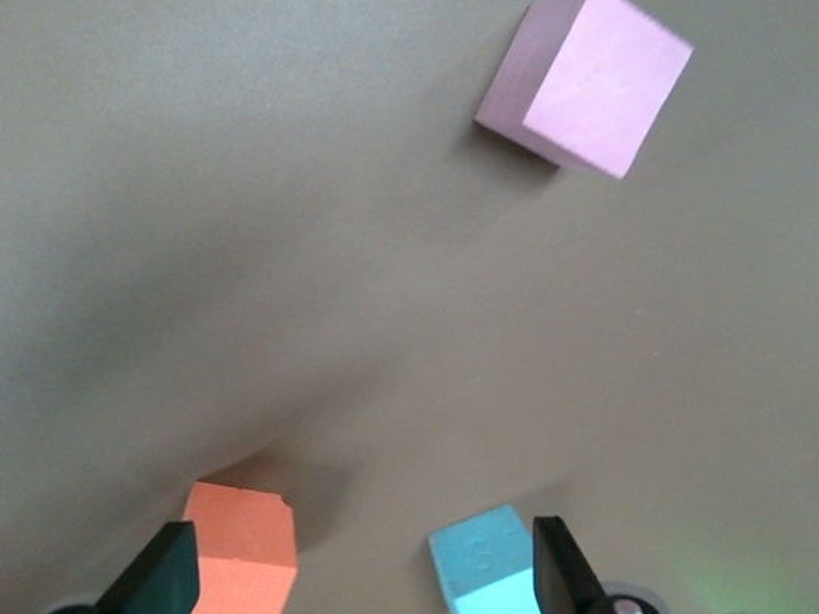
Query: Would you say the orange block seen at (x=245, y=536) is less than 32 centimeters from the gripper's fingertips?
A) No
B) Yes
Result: B
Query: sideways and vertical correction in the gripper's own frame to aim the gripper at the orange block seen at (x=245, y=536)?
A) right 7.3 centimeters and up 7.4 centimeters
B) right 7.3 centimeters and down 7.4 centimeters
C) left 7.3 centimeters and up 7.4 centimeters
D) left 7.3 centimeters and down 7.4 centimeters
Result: D
